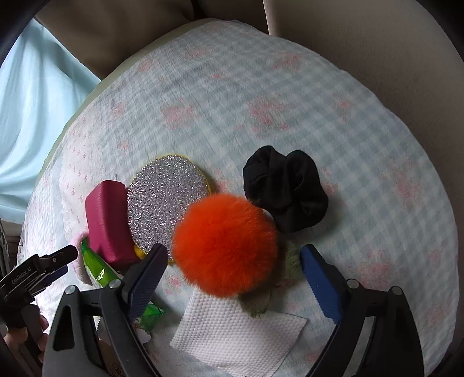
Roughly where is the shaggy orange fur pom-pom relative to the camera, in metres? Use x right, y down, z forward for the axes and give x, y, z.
[-0.004, 0.025, 0.102]
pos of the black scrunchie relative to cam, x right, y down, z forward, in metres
[0.034, -0.009, 0.116]
